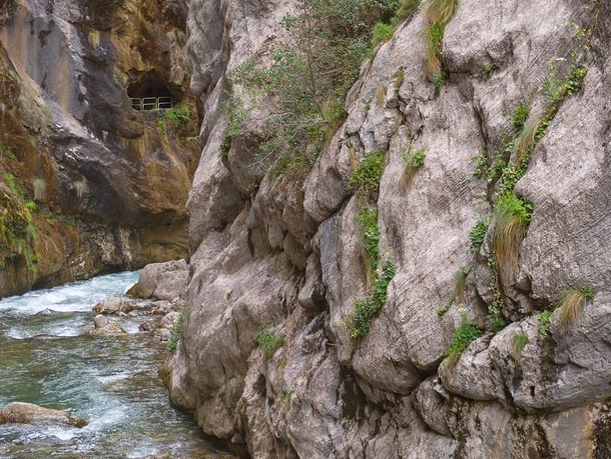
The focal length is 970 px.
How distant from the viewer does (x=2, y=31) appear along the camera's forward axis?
30609mm

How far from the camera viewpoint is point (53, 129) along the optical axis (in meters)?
31.0

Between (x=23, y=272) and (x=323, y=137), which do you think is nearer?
(x=323, y=137)

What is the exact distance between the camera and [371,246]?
1047cm

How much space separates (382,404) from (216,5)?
13.1 metres

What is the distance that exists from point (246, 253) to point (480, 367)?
8.27 m

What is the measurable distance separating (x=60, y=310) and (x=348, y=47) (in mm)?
15061

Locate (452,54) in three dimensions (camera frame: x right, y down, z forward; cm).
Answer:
(150, -181, 1012)

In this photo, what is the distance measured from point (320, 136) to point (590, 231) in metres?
5.93

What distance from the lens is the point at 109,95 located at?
3327cm

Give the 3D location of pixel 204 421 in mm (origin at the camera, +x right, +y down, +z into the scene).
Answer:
(-1681, 3108, 16080)

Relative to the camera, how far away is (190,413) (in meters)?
17.0

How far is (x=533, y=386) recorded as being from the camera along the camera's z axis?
809 cm

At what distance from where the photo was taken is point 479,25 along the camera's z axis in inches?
393

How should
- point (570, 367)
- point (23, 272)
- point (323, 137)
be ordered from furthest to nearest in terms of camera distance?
point (23, 272), point (323, 137), point (570, 367)

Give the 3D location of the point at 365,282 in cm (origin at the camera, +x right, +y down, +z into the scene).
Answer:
(62, 55, 1056)

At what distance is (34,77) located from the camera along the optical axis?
31386 mm

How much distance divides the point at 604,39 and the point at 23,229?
23.5m

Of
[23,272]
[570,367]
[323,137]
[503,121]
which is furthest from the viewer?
[23,272]

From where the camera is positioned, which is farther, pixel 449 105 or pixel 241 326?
pixel 241 326

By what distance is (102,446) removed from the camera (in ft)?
51.2

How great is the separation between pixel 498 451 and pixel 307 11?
8.71m
